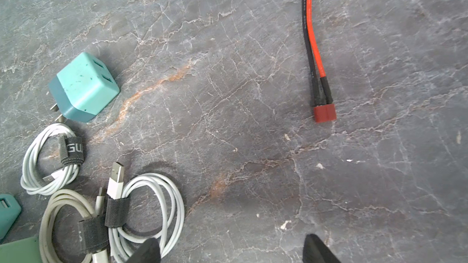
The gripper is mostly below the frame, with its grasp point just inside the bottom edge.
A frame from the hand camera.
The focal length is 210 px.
To face the teal charger at [84, 88] head-on, the hand should translate 0.12 m left and 0.04 m up.
The range from the camera to the teal charger at [84, 88] is 0.18 m.
